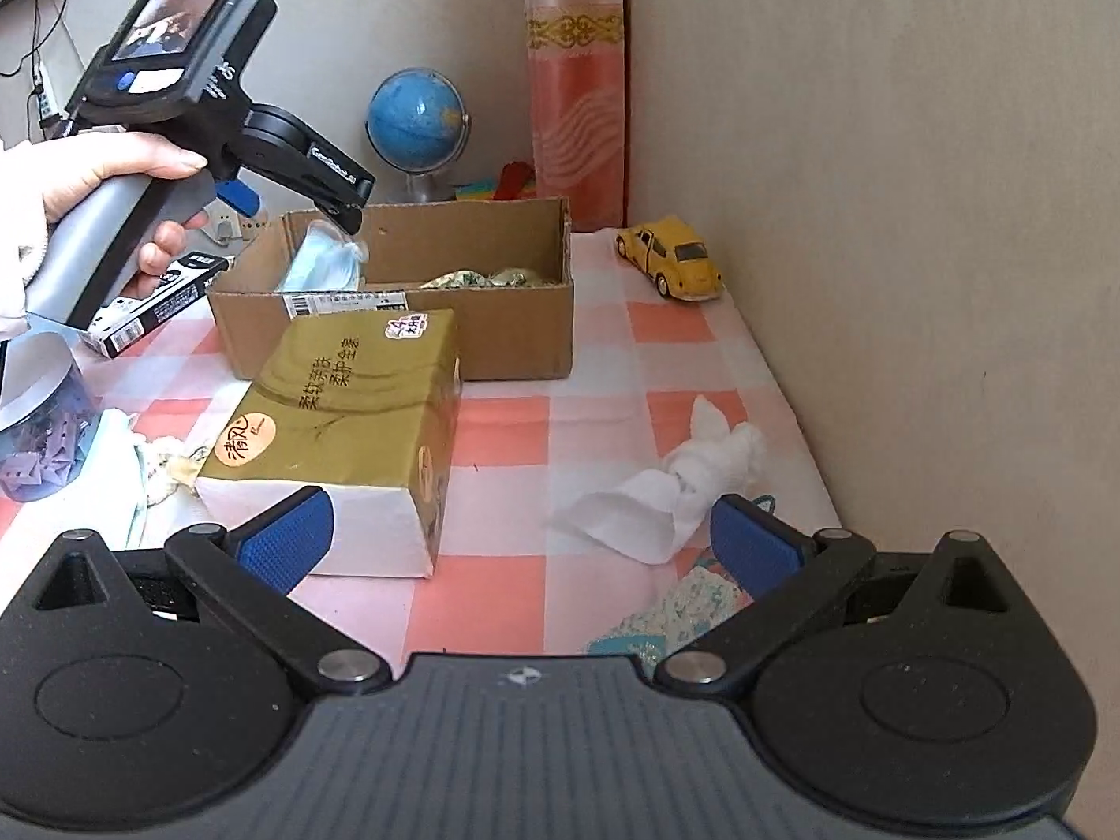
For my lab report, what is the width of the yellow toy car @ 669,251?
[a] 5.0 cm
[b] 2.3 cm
a
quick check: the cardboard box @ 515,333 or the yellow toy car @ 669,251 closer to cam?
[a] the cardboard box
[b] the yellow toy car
a
